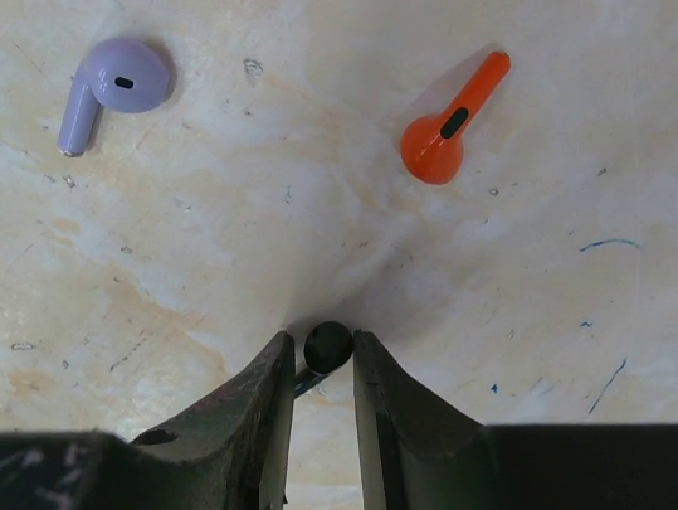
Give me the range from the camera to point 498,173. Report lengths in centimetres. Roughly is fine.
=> The depth is 13 centimetres.
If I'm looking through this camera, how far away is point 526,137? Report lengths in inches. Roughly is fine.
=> Maybe 5 inches.
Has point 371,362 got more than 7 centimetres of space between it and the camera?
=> yes
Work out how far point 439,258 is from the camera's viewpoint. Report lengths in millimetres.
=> The depth is 139 millimetres.
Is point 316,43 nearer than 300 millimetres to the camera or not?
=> yes
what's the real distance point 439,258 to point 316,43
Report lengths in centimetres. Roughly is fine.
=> Straight line: 6 centimetres.
